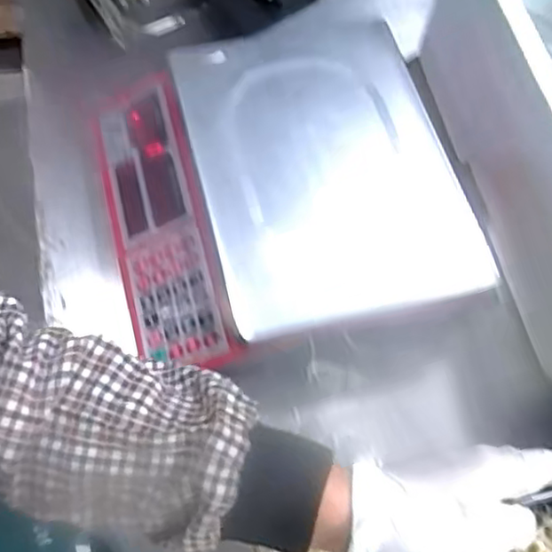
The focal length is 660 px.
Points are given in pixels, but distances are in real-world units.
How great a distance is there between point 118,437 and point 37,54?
1.920 ft

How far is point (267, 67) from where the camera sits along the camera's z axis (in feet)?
2.018

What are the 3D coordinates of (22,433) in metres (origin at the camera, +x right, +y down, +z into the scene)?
(-0.117, 0.072, 0.301)

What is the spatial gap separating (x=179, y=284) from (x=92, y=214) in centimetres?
13.3

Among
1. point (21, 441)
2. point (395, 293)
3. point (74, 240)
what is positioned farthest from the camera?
point (74, 240)

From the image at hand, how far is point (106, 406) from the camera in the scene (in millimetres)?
314

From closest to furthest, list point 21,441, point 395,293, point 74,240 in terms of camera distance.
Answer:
point 21,441 → point 395,293 → point 74,240

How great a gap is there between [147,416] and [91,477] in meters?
0.039

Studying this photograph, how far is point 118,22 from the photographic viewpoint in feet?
2.319

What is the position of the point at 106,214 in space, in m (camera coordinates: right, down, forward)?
(-0.163, -0.060, 0.625)

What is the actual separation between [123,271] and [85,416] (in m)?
0.301

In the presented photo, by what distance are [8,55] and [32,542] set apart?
1634mm

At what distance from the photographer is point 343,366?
2.014 feet

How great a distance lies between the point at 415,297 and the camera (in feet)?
1.822

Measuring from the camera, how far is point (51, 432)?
31.5cm

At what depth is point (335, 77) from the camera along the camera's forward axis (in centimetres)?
61.5

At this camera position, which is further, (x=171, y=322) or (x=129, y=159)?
(x=129, y=159)

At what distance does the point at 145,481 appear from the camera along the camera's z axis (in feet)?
1.046

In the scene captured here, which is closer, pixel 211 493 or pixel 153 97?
pixel 211 493

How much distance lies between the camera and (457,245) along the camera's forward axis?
22.36 inches

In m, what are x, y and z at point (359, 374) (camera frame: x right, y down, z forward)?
(0.077, 0.090, 0.616)

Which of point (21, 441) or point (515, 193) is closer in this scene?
point (21, 441)
